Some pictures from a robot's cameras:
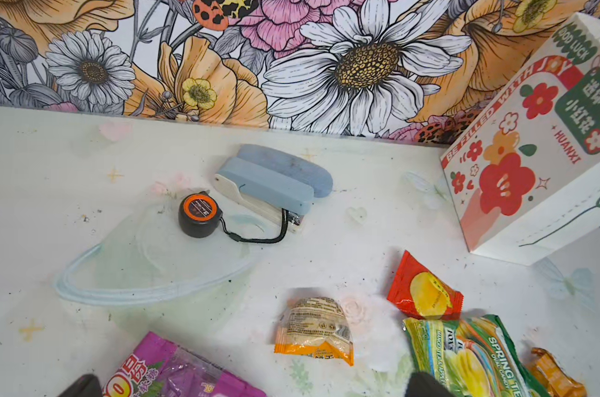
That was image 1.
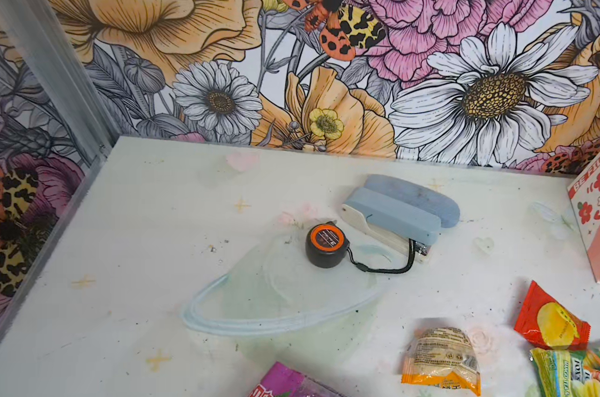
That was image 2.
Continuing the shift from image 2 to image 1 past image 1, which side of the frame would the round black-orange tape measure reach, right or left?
Left.
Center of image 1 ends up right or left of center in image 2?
Right.
